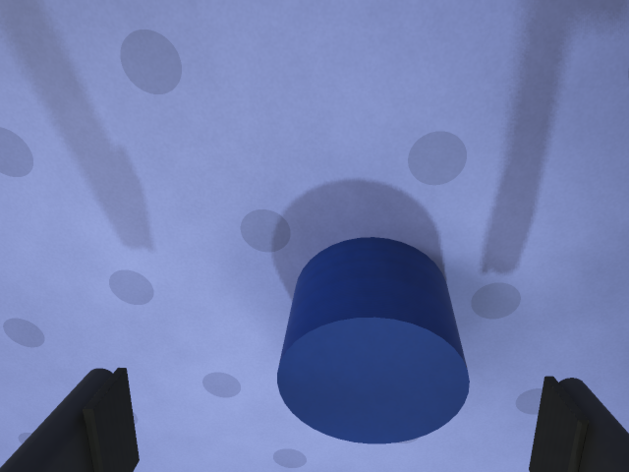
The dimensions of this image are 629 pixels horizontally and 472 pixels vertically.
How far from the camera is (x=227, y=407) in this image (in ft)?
0.534

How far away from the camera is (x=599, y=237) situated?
110 millimetres

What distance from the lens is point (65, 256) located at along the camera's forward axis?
131mm

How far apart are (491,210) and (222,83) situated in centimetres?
7.1

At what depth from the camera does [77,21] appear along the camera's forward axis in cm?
9.5

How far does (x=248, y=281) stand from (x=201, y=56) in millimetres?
62

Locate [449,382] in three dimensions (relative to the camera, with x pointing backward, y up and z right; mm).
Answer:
(-100, -33, 31)

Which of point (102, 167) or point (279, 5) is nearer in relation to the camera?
point (279, 5)

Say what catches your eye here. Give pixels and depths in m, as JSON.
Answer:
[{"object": "cylinder", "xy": [372, 344], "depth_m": 0.095}]

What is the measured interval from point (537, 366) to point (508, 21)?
0.102 m

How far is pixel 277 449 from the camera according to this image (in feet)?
0.573

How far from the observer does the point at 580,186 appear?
0.339ft

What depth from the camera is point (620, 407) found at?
0.469 ft

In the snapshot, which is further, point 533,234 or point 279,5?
point 533,234

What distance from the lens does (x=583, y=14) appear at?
0.277 ft

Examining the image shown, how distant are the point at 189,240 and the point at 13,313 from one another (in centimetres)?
7.1

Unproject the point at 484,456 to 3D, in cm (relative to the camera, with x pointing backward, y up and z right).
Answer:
(-16.5, -8.3, 6.4)
